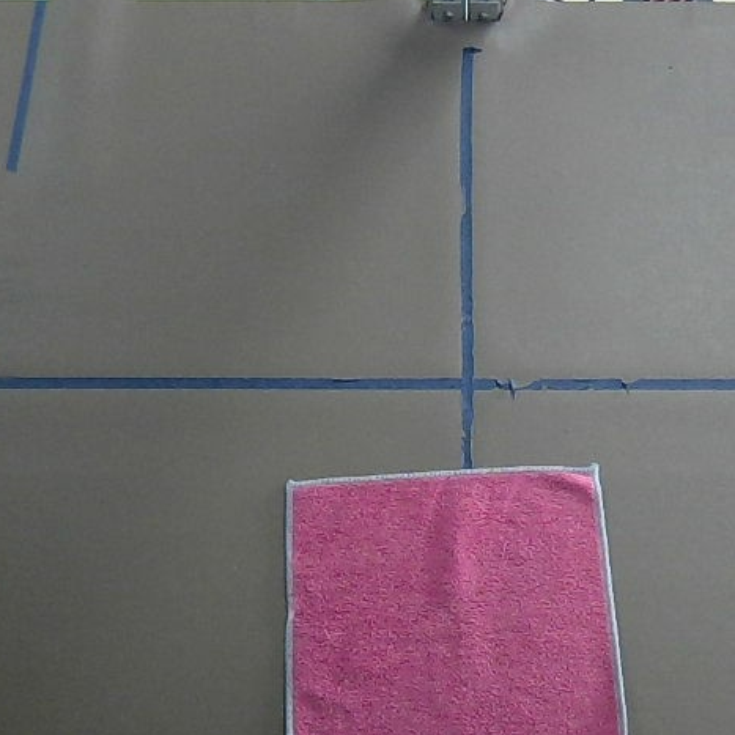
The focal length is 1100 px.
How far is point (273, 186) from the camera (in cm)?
96.8
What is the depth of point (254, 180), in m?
0.97
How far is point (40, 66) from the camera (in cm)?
99.9
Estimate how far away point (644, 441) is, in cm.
88.0
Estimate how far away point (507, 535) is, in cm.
84.8
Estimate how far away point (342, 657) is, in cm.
81.2
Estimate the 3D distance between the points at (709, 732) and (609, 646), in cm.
9.4
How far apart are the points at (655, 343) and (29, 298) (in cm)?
52.6
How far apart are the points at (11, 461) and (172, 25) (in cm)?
44.9
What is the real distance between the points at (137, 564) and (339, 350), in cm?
23.5
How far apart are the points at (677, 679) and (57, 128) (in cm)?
71.8
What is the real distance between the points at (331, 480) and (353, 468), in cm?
2.1
